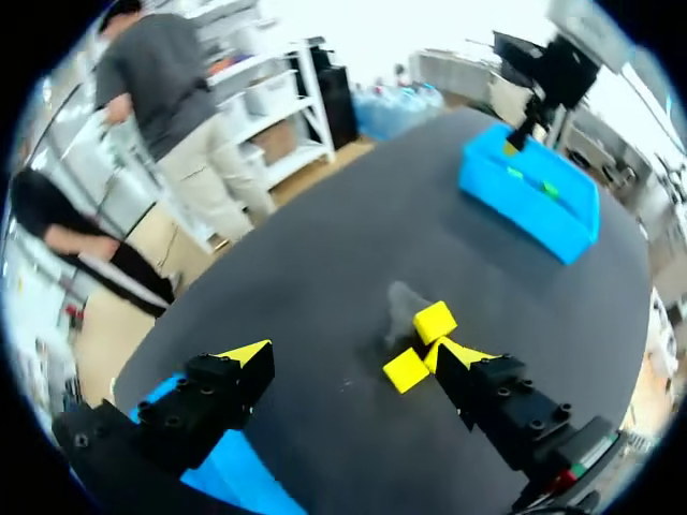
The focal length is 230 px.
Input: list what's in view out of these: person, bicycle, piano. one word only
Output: person
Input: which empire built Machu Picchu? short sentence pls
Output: The Inca Empire built Machu Picchu in the 15th century.
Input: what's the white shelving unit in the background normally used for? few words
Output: storing boxes and supplies
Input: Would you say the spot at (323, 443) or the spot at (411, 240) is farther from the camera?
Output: the spot at (411, 240)
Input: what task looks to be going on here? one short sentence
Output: Robot grippers seem to be picking up small blocks and sorting them into bins.
